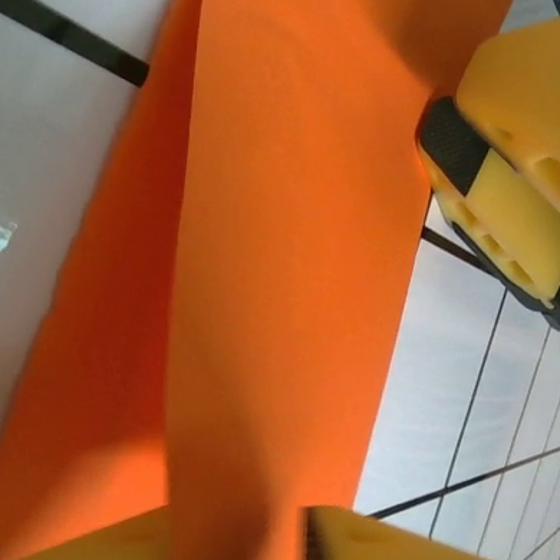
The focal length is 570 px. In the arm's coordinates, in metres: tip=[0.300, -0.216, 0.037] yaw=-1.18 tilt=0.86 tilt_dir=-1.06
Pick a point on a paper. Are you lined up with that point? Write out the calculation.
Paper: pixel (276, 263)
Going straight down, the gripper lands at: (145, 465)
Offset right in the image ≈ 0.037 m
Offset up in the image ≈ 0.033 m
Image right, in the arm's axes = (cos(yaw), sin(yaw)) = (cos(-1.18), sin(-1.18)) = (0.381, -0.925)
Image up, in the arm's axes = (-sin(yaw), cos(yaw)) = (0.925, 0.381)
Move = offset right · image right + offset up · image up = 0.037 · (0.381, -0.925) + 0.033 · (0.925, 0.381) = (0.045, -0.022) m
Goal = tip + move = (0.300, -0.216) + (0.045, -0.022) = (0.345, -0.238) m
Length of the move = √(0.045² + (-0.022)²) = 0.050 m
Lined up (within 0.02 m)? 0.050 ≥ 0.02, so no
